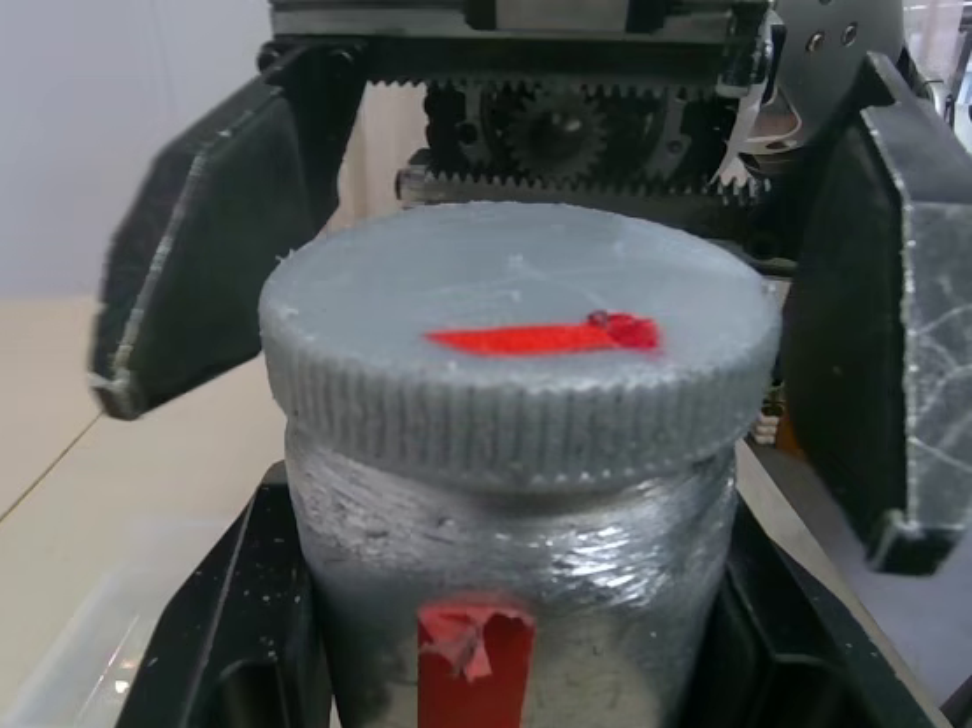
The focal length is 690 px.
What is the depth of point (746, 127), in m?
0.092
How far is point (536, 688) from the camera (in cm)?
6.1
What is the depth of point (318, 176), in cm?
10.4
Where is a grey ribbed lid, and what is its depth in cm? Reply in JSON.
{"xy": [455, 262], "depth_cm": 6.7}
